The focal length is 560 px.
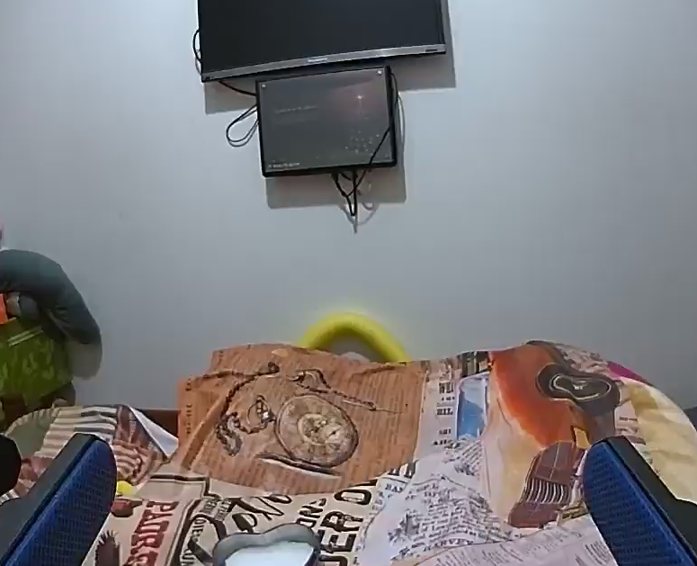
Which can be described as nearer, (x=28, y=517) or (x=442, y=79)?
(x=28, y=517)

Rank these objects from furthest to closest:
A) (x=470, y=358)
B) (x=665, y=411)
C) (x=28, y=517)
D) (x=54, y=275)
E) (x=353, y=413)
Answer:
(x=54, y=275) → (x=470, y=358) → (x=353, y=413) → (x=665, y=411) → (x=28, y=517)

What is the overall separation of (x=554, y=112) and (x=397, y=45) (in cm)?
49.6

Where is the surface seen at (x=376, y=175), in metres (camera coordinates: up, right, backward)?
(0.315, 0.082, -1.622)

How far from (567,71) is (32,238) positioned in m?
1.918

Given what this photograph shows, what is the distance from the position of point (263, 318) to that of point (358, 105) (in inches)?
28.45

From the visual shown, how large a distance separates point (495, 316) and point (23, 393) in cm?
154.1

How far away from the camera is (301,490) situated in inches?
28.82

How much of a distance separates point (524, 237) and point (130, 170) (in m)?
1.279

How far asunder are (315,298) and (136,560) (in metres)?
1.270

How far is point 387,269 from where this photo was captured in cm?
167.2

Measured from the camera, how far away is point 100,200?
5.810 ft

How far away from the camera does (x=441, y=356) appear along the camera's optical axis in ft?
5.558

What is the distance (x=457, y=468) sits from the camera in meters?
0.643

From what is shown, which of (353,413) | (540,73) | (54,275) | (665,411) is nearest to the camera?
(665,411)

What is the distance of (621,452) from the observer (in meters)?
0.102

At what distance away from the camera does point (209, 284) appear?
1768 millimetres

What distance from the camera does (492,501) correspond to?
22.81 inches

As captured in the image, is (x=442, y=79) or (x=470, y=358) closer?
(x=470, y=358)

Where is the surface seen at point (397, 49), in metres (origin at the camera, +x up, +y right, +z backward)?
(0.657, 0.138, -1.472)

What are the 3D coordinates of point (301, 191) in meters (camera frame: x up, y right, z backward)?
(0.277, -0.141, -1.666)

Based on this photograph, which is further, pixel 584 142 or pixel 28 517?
pixel 584 142

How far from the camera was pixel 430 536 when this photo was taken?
19.69 inches
